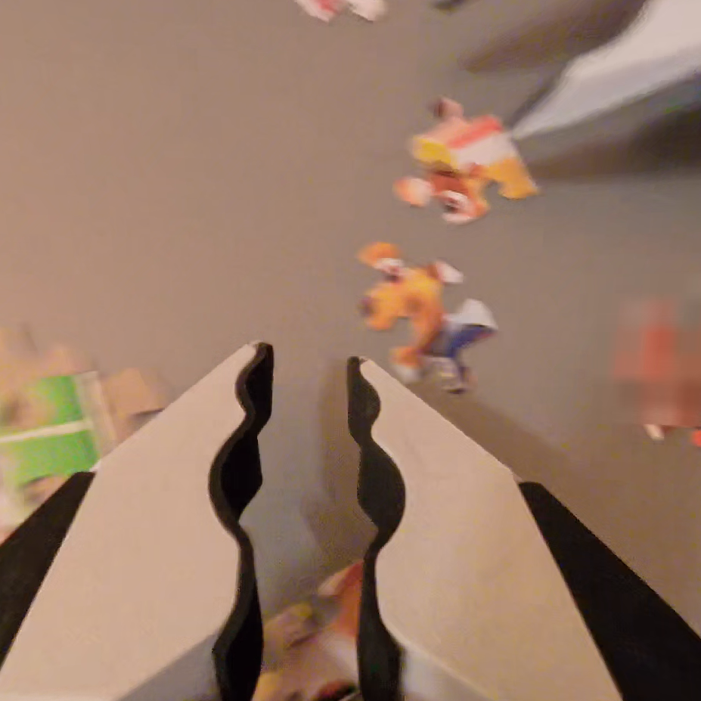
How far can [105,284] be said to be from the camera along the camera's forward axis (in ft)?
0.592

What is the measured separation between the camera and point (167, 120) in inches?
7.94

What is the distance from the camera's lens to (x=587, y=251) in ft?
0.775

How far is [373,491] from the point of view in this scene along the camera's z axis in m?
0.107

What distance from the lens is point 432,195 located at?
223 mm

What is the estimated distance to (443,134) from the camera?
0.761 feet

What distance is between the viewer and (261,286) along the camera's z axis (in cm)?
19.5

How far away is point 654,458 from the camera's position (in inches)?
8.61

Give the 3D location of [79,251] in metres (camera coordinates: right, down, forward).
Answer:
(-0.081, -0.028, 0.181)

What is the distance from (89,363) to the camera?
172mm
